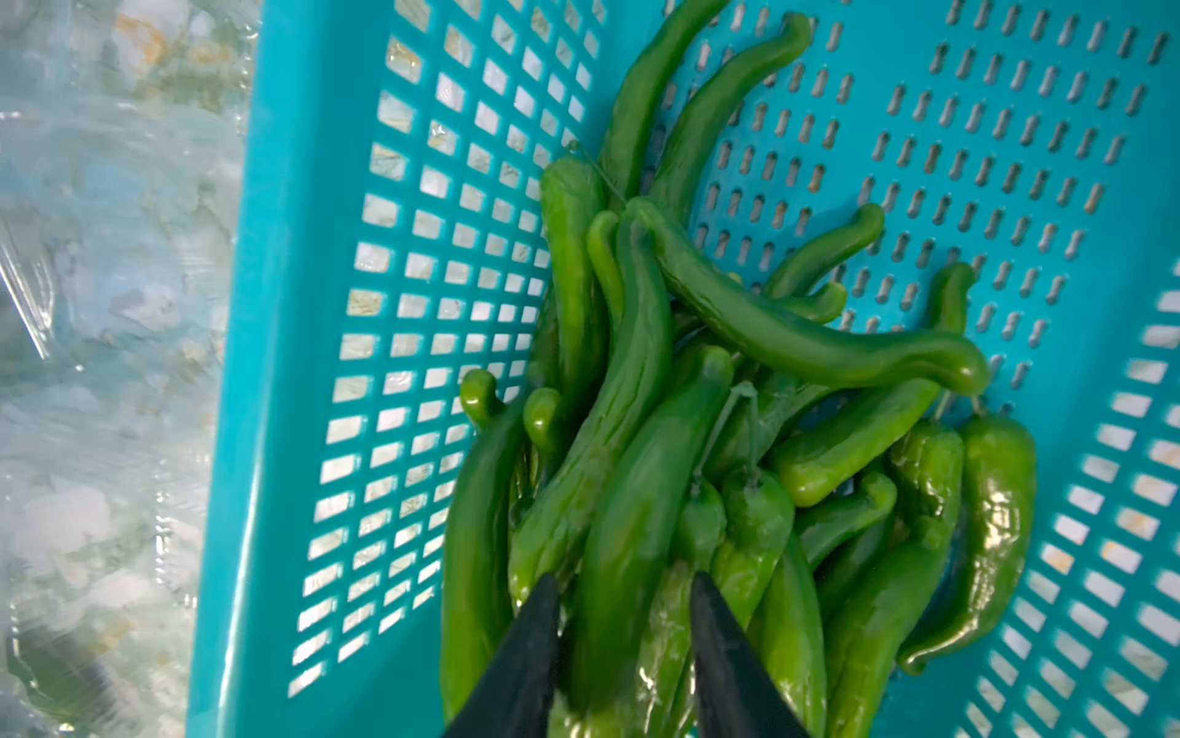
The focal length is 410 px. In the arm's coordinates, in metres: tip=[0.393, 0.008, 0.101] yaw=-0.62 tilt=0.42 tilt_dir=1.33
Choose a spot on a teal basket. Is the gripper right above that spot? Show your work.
Teal basket: at (287, 321)
Going straight down, the gripper lands at: (611, 597)
Gap right in the image ≈ -0.066 m
Gap up in the image ≈ 0.058 m
Image right, in the arm's axes = (cos(yaw), sin(yaw)) = (cos(-0.62), sin(-0.62)) = (0.814, -0.581)
Image up, in the arm's axes = (-sin(yaw), cos(yaw)) = (0.581, 0.814)
Move = gap right × image right + gap up × image up = -0.066 × (0.814, -0.581) + 0.058 × (0.581, 0.814) = (-0.020, 0.086) m
Target = tip + move = (0.393, 0.008) + (-0.020, 0.086) = (0.373, 0.094) m
Distance to move = √((-0.020)² + 0.086²) = 0.088 m
Lined up (within 0.02 m)? 0.088 ≥ 0.02, so no
